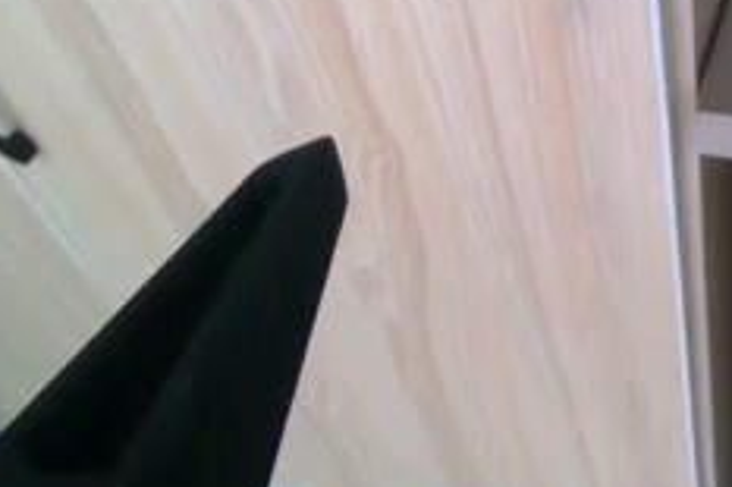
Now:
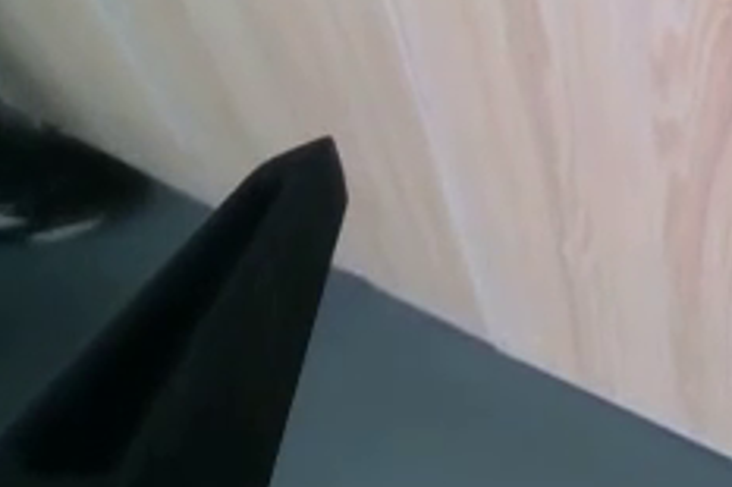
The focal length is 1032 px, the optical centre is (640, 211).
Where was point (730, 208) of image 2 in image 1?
[455, 341]
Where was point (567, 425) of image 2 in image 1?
out of view
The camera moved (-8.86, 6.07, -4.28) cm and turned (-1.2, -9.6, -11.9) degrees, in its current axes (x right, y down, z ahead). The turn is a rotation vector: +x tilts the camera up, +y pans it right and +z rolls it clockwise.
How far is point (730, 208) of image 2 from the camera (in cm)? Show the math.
Match in image 1: (455, 341)
Lens distortion: small
Corrected for the turn = (455, 341) rotated by (1.2, 9.6, 11.9) degrees = (609, 295)
Parallax in x = 609 - 730 = -121 px
Pixels from centre = 609 - 640 = -31 px
Depth = (focal length * move right - pixels from centre * move ahead) / parallax = (1032 * (-8.86) - (-31) * (-4.28)) / (-121) = (-9143.52 - 132.68) / (-121) = -9276.2 / (-121) = 76.7 cm
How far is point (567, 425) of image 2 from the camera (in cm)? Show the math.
Match in image 1: out of view, so can't triangulate
Estimated depth ~ 118.7 cm
